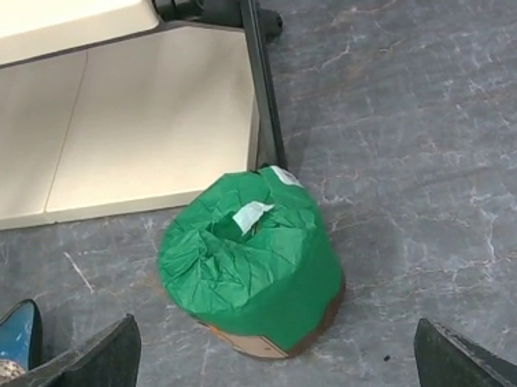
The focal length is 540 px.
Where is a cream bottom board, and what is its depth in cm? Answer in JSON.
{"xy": [125, 126], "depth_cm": 59.4}
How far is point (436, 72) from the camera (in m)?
0.539
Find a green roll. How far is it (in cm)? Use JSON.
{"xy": [247, 260], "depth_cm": 35.5}
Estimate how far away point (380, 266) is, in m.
0.463
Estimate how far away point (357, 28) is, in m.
0.597
